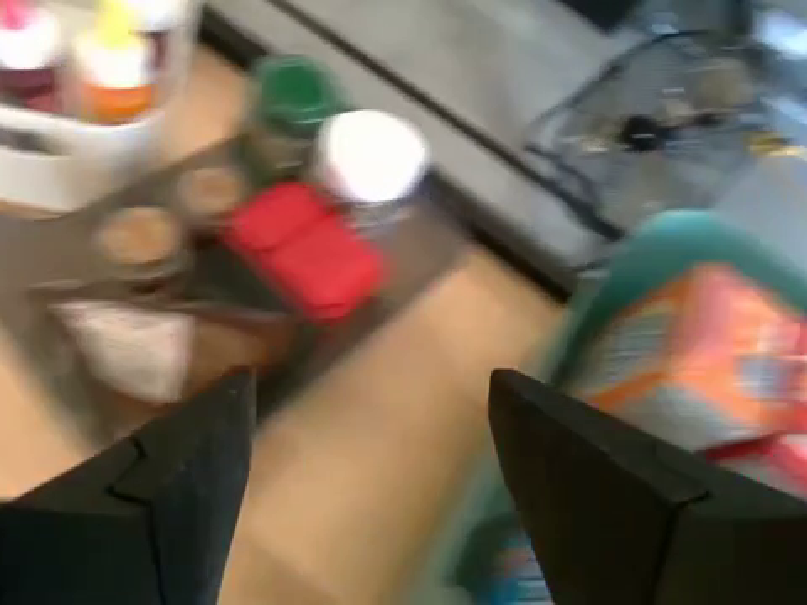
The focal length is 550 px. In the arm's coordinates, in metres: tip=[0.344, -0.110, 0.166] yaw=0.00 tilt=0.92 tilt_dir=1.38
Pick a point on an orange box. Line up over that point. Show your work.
Orange box: at (686, 367)
Going straight down, the gripper lands at: (256, 526)
Gap right in the picture: about 0.155 m
Gap up in the picture: about 0.049 m
Picture right, in the arm's axes = (cos(yaw), sin(yaw)) = (cos(0.00), sin(0.00)) = (1.000, 0.000)
Picture up, in the arm's axes = (-sin(yaw), cos(yaw)) = (0.000, 1.000)
Move = gap right * picture right + gap up * picture up = 0.155 * (1.000, 0.000) + 0.049 * (0.000, 1.000) = (0.155, 0.049) m
Target = tip + move = (0.344, -0.110) + (0.155, 0.049) = (0.499, -0.061) m
Distance to move = sqrt(0.155^2 + 0.049^2) = 0.163 m
Lined up to begin with (within 0.02 m)? 0.163 >= 0.02, so no
